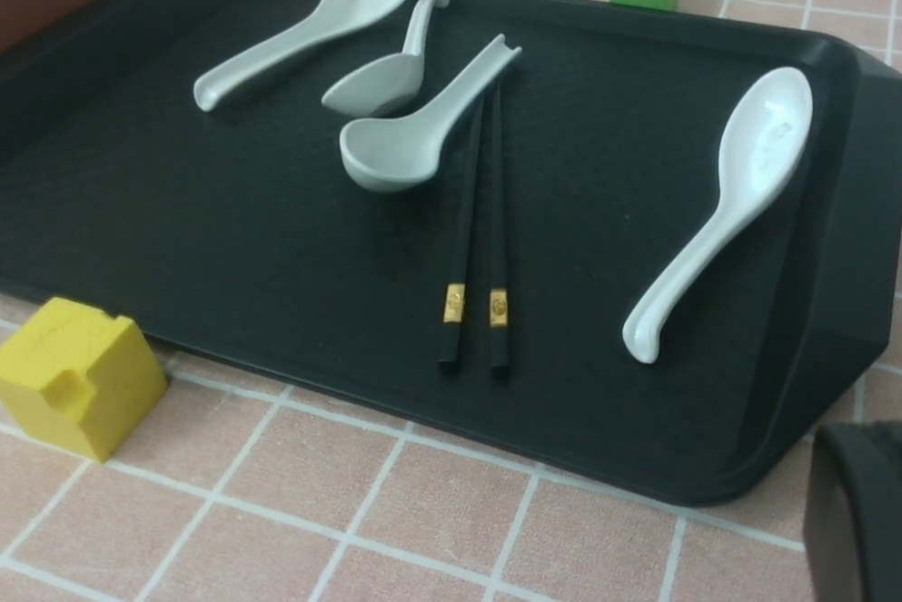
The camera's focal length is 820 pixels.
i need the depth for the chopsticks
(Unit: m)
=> 0.361
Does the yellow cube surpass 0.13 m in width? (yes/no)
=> No.
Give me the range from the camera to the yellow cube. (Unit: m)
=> 0.269
